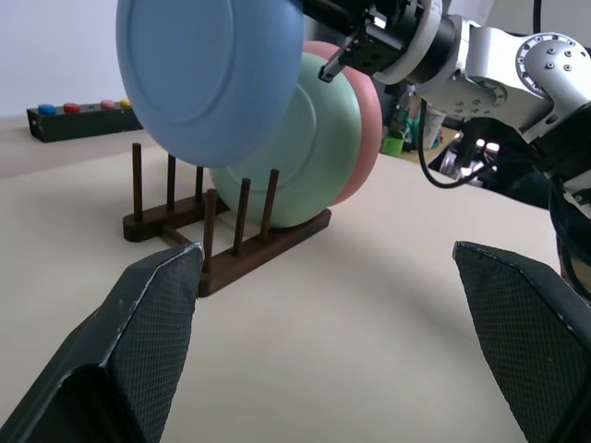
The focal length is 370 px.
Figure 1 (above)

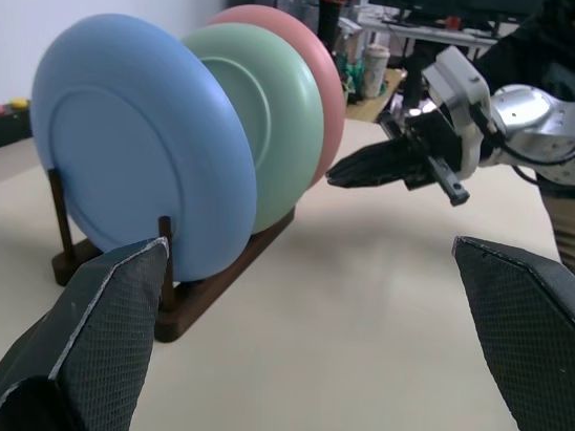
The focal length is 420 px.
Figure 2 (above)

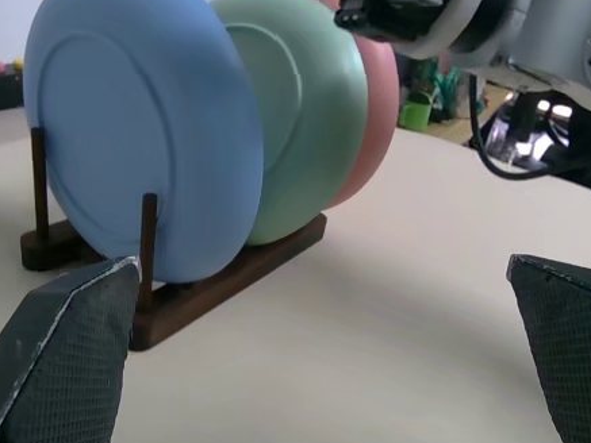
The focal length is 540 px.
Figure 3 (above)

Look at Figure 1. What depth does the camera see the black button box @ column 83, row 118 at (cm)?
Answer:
Around 52.1cm
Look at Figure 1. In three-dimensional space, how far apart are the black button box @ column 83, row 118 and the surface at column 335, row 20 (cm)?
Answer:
Around 43.8cm
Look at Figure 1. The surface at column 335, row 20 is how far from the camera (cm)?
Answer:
Around 24.1cm
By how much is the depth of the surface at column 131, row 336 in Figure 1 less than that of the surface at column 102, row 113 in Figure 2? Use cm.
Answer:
16.9cm
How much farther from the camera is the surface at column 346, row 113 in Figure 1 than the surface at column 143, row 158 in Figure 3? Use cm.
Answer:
6.4cm
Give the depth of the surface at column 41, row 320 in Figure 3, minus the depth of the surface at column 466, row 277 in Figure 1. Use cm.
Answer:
-2.8cm
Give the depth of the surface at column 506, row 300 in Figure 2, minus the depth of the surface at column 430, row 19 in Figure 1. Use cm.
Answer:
-15.3cm
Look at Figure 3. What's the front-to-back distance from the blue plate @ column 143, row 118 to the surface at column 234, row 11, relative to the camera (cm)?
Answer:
Around 8.3cm
